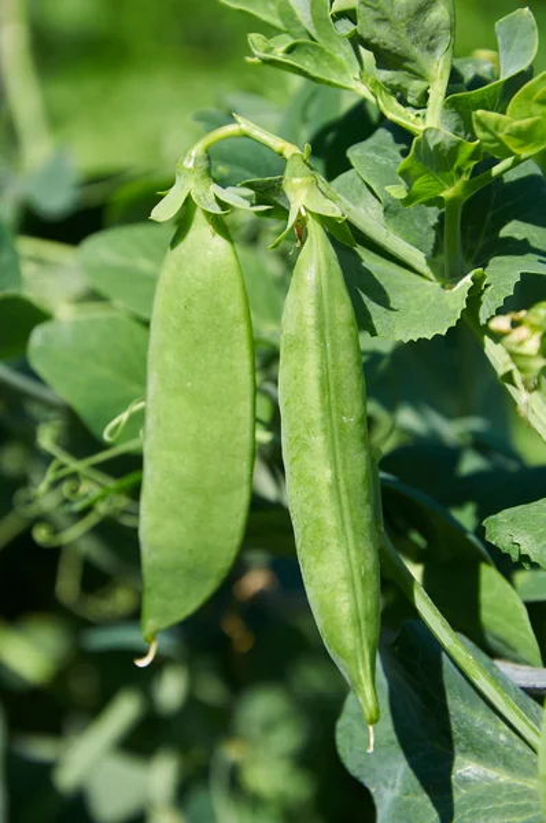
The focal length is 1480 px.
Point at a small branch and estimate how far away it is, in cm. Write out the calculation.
Pixel: (458, 646)
Edges: (382, 542), (538, 748)
Apparent size = √((538 - 382)² + (748 - 542)²) = 258 px
True size ≈ 3.8 cm
Distance = focal length × true size / apparent size = 1480 × 3.8 / 258 = 21.8 cm
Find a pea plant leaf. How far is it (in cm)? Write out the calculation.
Pixel: (460, 575)
Edges: (382, 476), (538, 665)
Apparent size = √((538 - 382)² + (665 - 476)²) = 245 px
True size ≈ 4.2 cm
Distance = focal length × true size / apparent size = 1480 × 4.2 / 245 = 25.4 cm
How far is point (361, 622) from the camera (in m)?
0.214
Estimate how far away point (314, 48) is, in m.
0.230
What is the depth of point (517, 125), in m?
0.210
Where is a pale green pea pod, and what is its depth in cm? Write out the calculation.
Pixel: (332, 465)
Edges: (312, 214), (369, 724)
Apparent size = √((369 - 312)² + (724 - 214)²) = 513 px
True size ≈ 7.5 cm
Distance = focal length × true size / apparent size = 1480 × 7.5 / 513 = 21.6 cm
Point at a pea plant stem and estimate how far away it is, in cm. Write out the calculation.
Pixel: (345, 205)
Edges: (221, 128), (432, 273)
Apparent size = √((432 - 221)² + (273 - 128)²) = 256 px
True size ≈ 4.0 cm
Distance = focal length × true size / apparent size = 1480 × 4.0 / 256 = 23.1 cm
